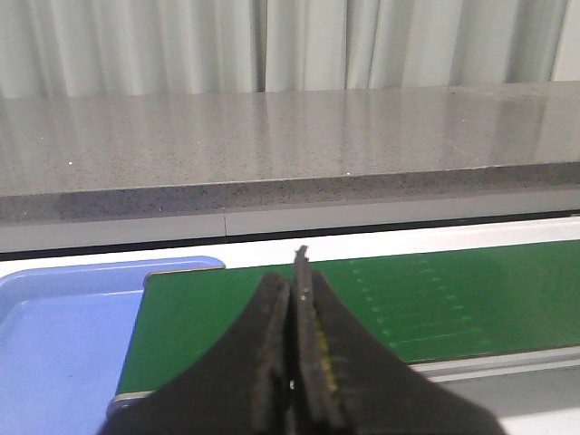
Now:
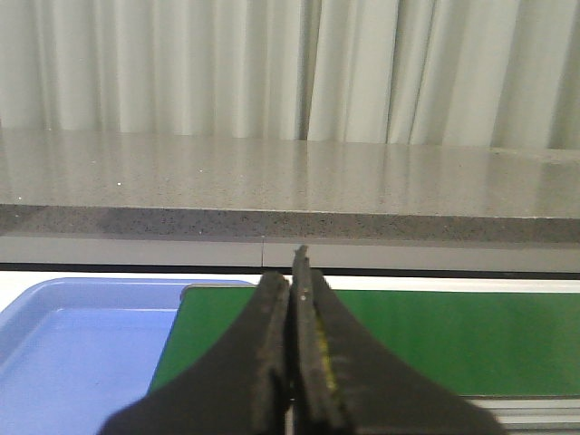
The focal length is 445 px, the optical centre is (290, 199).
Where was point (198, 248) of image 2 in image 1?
[159, 225]
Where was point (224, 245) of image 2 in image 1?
[185, 219]
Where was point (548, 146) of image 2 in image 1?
[505, 80]
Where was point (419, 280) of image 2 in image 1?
[377, 235]
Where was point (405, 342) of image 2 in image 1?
[357, 312]
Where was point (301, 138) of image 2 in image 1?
[259, 89]
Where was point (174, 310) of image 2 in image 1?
[138, 294]
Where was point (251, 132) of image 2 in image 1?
[206, 87]
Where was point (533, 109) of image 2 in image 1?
[489, 44]
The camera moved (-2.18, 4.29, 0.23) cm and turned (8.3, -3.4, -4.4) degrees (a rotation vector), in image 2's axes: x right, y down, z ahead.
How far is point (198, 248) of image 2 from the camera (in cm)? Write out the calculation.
Same point in image 1: (159, 225)
Lens distortion: small
Corrected for the turn = (159, 225) rotated by (-8.3, 3.4, 4.4) degrees = (181, 280)
Disparity in y = 280 - 248 = 32 px
Pixels from centre = 280 - 199 = 81 px
Depth = (focal length × move down - pixels from centre × move ahead) / disparity = (445 × 4.29 - 81 × 0.23) / 32 = (1909.05 - 18.63) / 32 = 1890.42 / 32 = 59.1 cm
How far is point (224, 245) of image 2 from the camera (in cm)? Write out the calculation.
Same point in image 1: (185, 219)
Lens distortion: small
Corrected for the turn = (185, 219) rotated by (-8.3, 3.4, 4.4) degrees = (207, 277)
Disparity in y = 277 - 245 = 32 px
Pixels from centre = 277 - 199 = 78 px
Depth = (focal length × move down - pixels from centre × move ahead) / disparity = (445 × 4.29 - 78 × 0.23) / 32 = (1909.05 - 17.94) / 32 = 1891.11 / 32 = 59.1 cm
